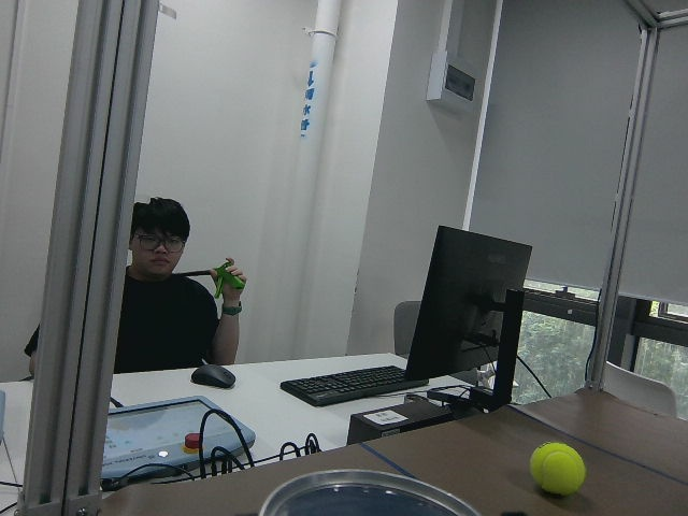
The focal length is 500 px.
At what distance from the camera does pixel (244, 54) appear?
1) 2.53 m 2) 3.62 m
1
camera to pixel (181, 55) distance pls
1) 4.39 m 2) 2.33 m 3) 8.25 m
2
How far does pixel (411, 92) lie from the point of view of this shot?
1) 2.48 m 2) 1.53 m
1
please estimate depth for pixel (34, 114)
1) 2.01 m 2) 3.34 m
1
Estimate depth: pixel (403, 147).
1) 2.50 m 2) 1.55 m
1
